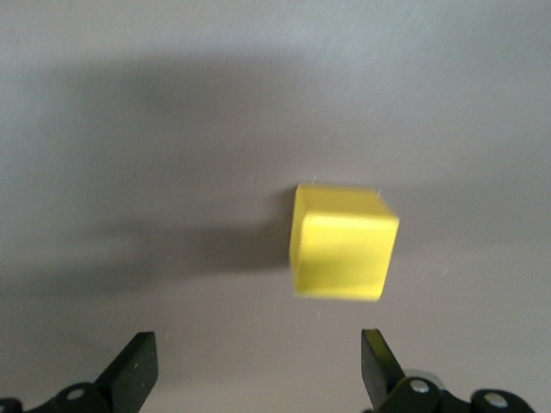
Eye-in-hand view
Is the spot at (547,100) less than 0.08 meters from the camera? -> No.
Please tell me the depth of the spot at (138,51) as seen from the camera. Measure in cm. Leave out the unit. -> 19.7
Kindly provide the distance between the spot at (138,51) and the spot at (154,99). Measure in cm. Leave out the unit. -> 2.6
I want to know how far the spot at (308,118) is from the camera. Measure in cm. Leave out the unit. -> 21.2
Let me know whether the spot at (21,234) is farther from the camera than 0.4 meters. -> No.
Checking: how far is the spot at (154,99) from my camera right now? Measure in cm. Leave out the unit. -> 20.6
